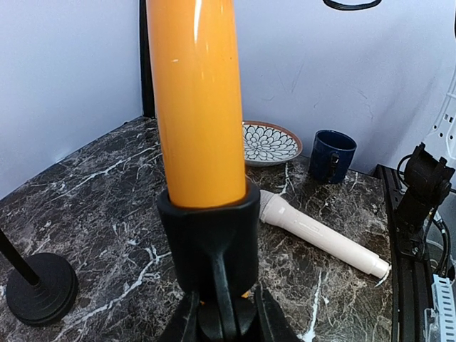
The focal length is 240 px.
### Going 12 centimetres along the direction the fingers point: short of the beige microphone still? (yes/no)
yes

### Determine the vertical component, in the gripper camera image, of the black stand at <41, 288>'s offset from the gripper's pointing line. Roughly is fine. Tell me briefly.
Roughly 14 centimetres down.

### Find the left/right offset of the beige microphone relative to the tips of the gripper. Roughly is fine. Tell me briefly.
7 centimetres to the right, approximately.

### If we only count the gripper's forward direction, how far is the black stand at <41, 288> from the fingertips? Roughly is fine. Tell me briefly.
Approx. 8 centimetres.

